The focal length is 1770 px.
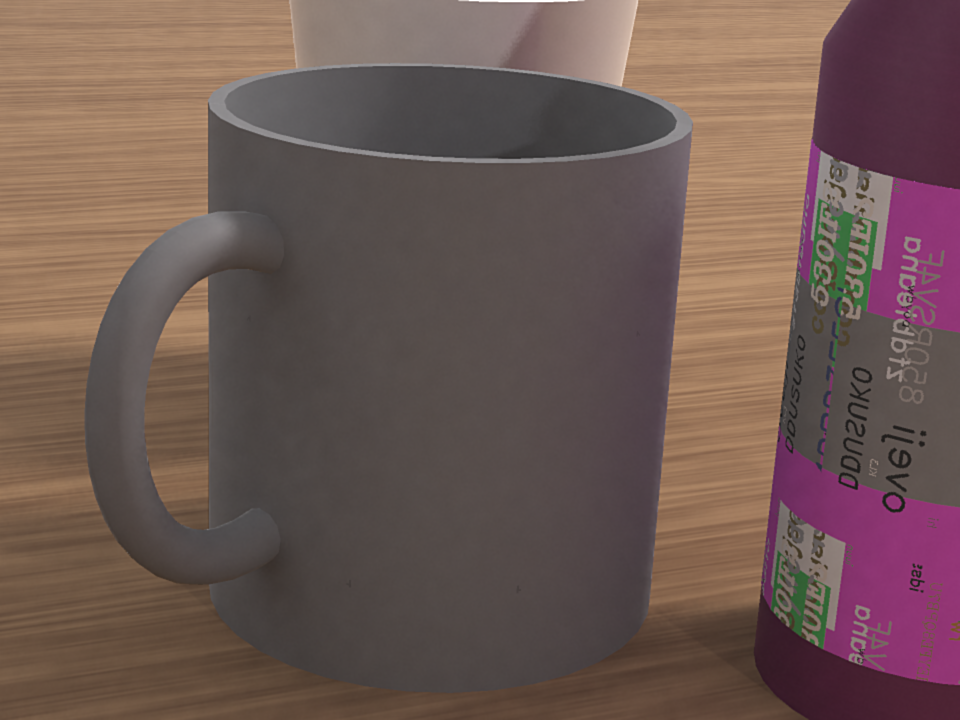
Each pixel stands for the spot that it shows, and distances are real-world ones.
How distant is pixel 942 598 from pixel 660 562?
3.49 inches

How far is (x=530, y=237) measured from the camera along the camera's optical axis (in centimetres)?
29.7

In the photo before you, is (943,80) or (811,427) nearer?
(943,80)

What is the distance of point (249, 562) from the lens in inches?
12.56

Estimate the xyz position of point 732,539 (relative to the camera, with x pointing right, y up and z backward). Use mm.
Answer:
(56, -40, -392)

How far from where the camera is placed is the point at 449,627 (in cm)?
31.9

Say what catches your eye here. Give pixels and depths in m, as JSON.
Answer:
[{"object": "mug", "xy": [415, 370], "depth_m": 0.302}]

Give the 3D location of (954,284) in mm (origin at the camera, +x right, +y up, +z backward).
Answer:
(76, 12, -283)

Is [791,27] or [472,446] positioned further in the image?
[791,27]

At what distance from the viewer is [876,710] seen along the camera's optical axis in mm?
311

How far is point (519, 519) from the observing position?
0.32 metres

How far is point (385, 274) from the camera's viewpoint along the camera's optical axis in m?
0.30

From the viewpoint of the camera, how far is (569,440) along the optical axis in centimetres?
31.4

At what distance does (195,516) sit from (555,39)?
0.13 meters

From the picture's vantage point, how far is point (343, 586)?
319mm

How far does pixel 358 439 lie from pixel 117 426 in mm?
43

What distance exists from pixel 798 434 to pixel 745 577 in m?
0.07

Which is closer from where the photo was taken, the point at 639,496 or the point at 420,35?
the point at 639,496
